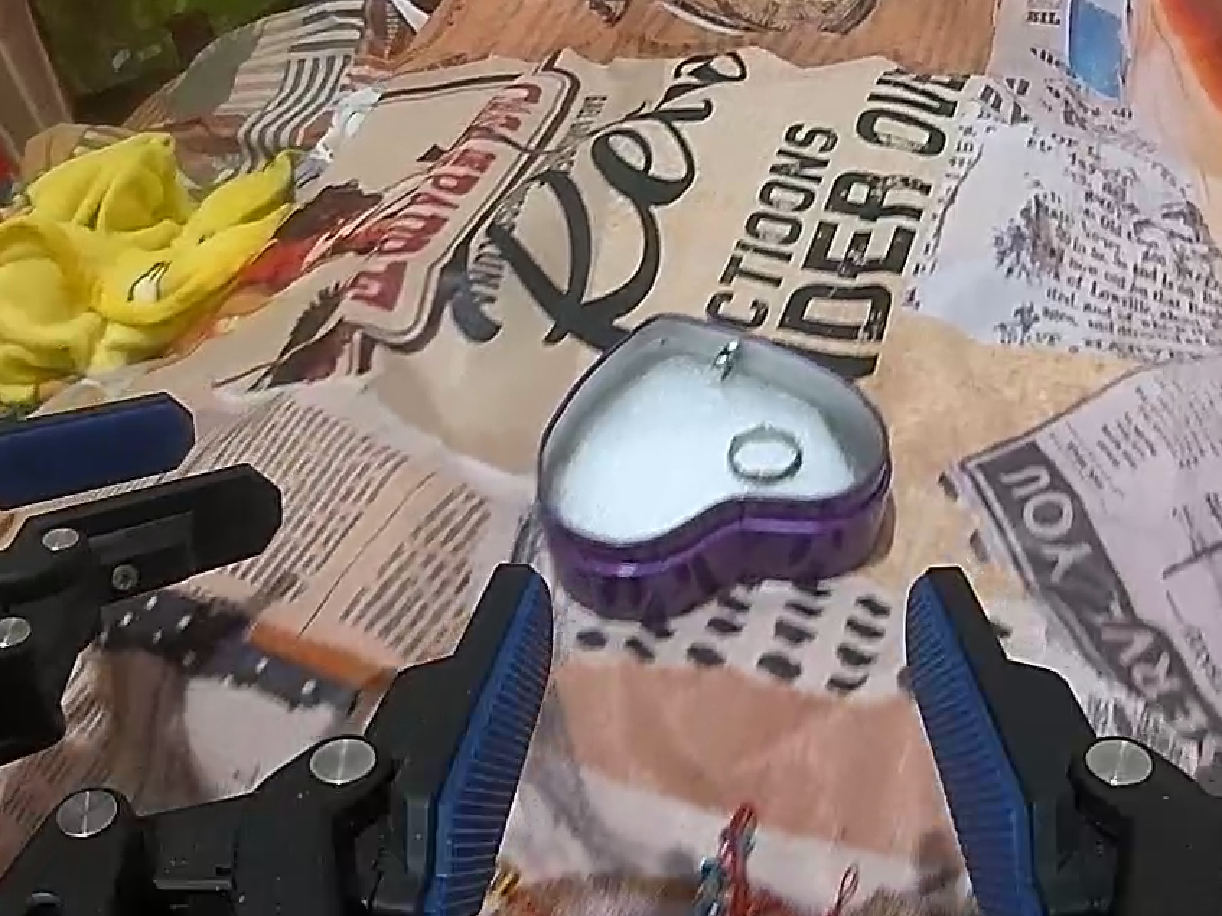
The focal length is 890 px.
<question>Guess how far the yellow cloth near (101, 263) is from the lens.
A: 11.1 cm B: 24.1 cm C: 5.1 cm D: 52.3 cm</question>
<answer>D</answer>
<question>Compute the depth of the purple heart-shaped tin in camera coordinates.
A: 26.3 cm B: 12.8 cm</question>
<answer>A</answer>
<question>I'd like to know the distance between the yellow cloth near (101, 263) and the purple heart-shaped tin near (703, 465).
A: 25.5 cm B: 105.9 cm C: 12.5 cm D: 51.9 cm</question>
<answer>D</answer>
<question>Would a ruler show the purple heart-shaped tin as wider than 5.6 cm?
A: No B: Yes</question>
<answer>B</answer>
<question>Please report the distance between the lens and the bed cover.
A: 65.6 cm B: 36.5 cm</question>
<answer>B</answer>
